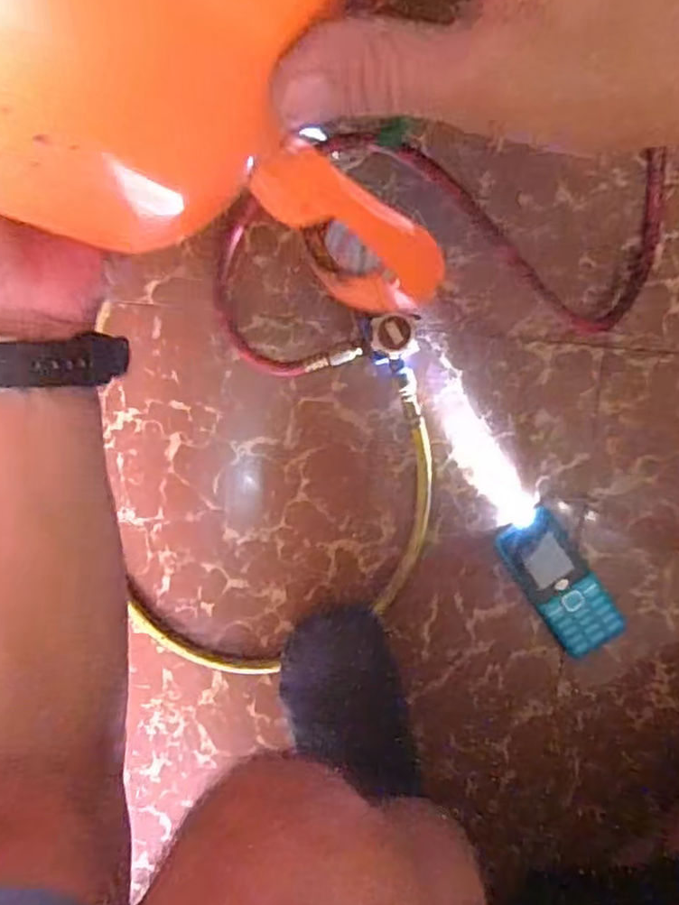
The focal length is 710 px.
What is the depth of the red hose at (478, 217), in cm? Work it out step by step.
Edge pixels: (215, 268), (662, 208)
Physical span parallel to the image plane: about 35.4 cm
Span in the image = sqrt((662 - 215)^2 + (268 - 208)^2) = 451 px
Distance = focal length * physical span / span in the image = 710 * 35.4 / 451 = 55.7 cm
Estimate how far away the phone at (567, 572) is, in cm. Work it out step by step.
Edge pixels: (513, 524), (598, 650)
Physical span parallel to the image plane: about 12.8 cm
Span in the image = sqrt((598 - 513)^2 + (650 - 524)^2) = 152 px
Distance = focal length * physical span / span in the image = 710 * 12.8 / 152 = 59.8 cm
